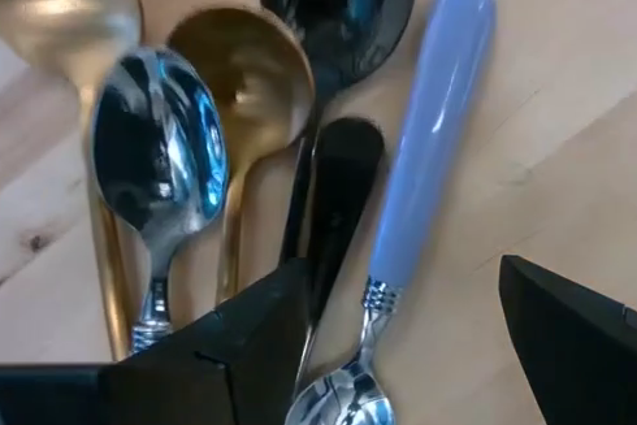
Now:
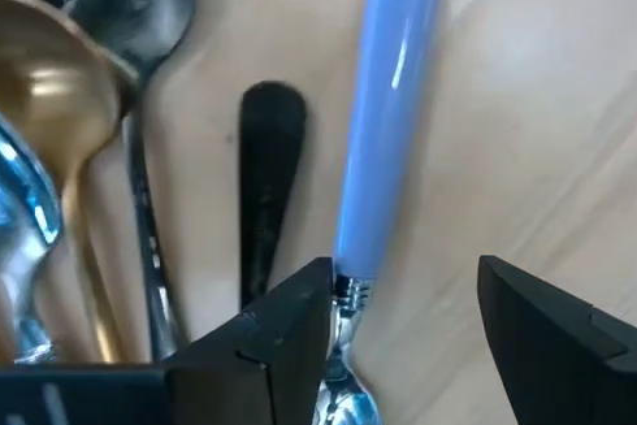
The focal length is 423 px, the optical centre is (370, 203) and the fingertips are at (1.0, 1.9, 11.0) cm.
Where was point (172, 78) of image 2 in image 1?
[353, 104]
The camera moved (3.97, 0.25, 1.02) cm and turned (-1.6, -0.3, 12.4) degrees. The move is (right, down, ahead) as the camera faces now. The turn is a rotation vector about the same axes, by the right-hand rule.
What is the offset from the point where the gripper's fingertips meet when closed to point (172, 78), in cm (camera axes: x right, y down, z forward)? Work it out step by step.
In image 1: (353, 104)
Lens distortion: small
Without the rotation = (353, 104) rotated by (1.6, 0.3, -12.4) degrees = (333, 97)
Shift in x = 333 − 172 = 161 px
Pixels from centre = 333 − 370 = -37 px
Depth = (focal length × move right − pixels from centre × move ahead) / shift = (423 × 3.97 − (-37) × 1.02) / 161 = (1679.31 − (-37.74)) / 161 = 1717.05 / 161 = 10.7 cm
Right of the camera = (x − centre x) × depth / focal length = (172 − 370) × 10.7 / 423 = -5.0 cm
Down from the camera = (y − centre y) × depth / focal length = (78 − 203) × 10.7 / 423 = -3.2 cm
Offset = (right, down, depth) − fingertips = (-5.0, -3.2, 10.7) − (1.0, 1.9, 11.0) = (-6.0, -5.1, -0.3) cm
Is that point where the fingertips would close? no
